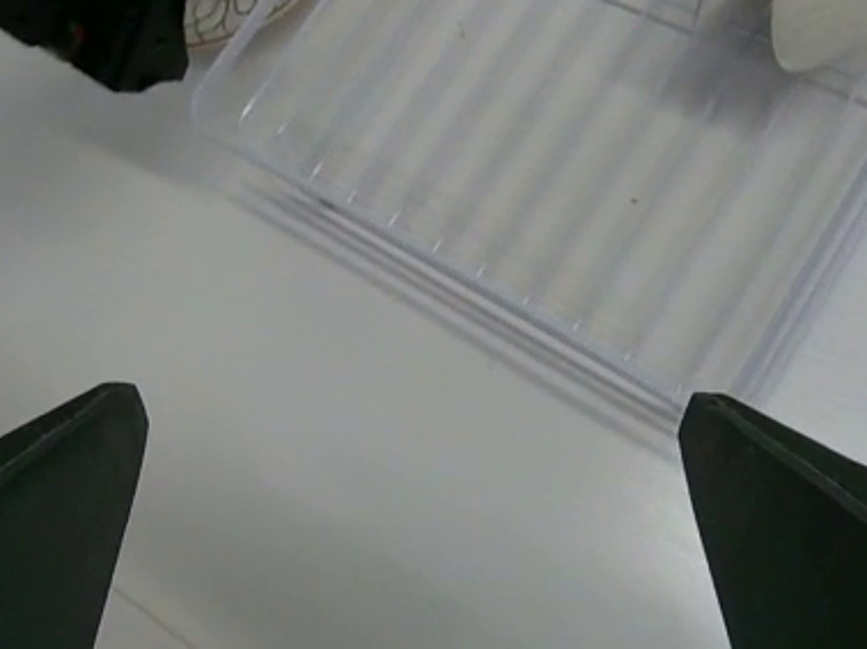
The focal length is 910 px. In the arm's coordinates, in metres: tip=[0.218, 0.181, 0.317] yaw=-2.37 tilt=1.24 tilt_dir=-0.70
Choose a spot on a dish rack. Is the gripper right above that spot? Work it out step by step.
Dish rack: at (510, 102)
Where the gripper would land: (596, 554)
Gap right in the image ≈ -0.030 m
Gap up in the image ≈ 0.256 m
Image right, in the arm's axes = (cos(yaw), sin(yaw)) = (cos(-2.37), sin(-2.37)) = (-0.717, -0.697)
Image up, in the arm's axes = (-sin(yaw), cos(yaw)) = (0.697, -0.717)
Move = gap right · image right + gap up · image up = -0.030 · (-0.717, -0.697) + 0.256 · (0.697, -0.717) = (0.200, -0.163) m
Goal = tip + move = (0.218, 0.181) + (0.200, -0.163) = (0.418, 0.018) m
Length of the move = √(0.200² + (-0.163)²) = 0.258 m
Lined up (within 0.02 m)? 0.258 ≥ 0.02, so no
